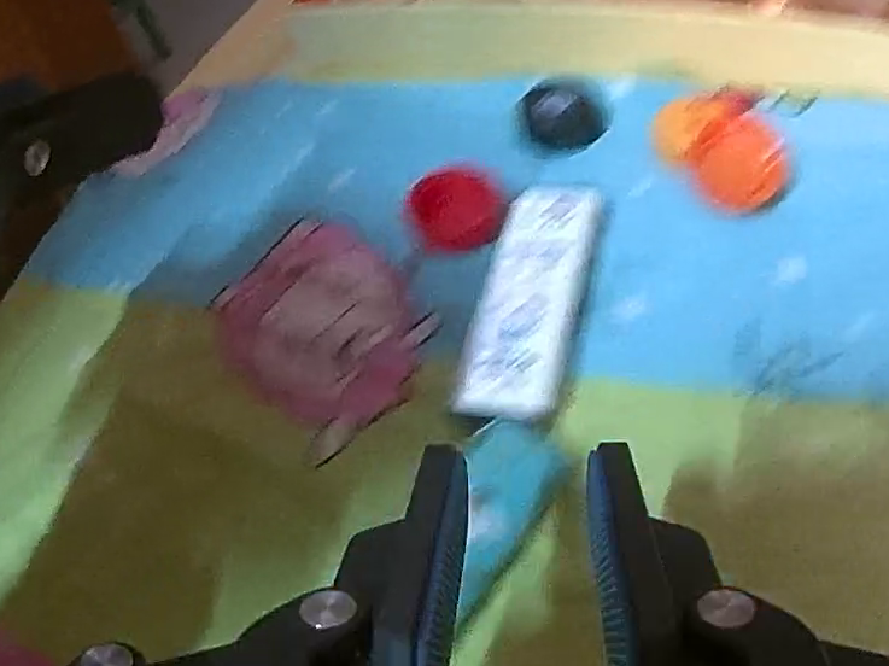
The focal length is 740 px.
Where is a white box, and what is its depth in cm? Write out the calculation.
Position in the image: (533, 303)
Endpoints: (480, 291), (581, 315)
Span in the image = sqrt((581 - 480)^2 + (315 - 291)^2) = 104 px
Physical span: about 2.9 cm
Depth = focal length * physical span / span in the image = 740 * 2.9 / 104 = 20.6 cm
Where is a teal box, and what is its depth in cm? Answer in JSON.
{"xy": [510, 500], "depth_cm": 16.4}
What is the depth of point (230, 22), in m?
1.621
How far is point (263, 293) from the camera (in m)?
0.234
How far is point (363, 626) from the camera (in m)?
0.076
